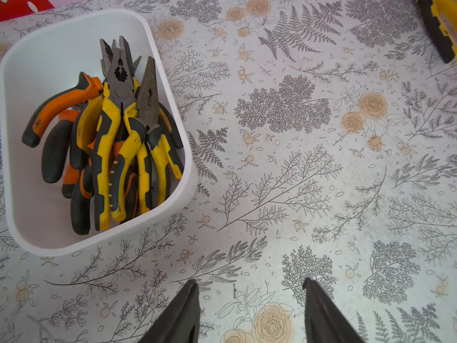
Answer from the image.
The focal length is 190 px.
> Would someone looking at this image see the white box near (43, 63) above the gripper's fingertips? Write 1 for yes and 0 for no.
1.
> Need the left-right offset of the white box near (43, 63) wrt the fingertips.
The lateral move that lines the hand up with the white box near (43, 63) is 24.8 cm to the left.
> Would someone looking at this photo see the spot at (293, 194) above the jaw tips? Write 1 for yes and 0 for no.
1.
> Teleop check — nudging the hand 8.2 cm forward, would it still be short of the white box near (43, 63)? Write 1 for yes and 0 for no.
1
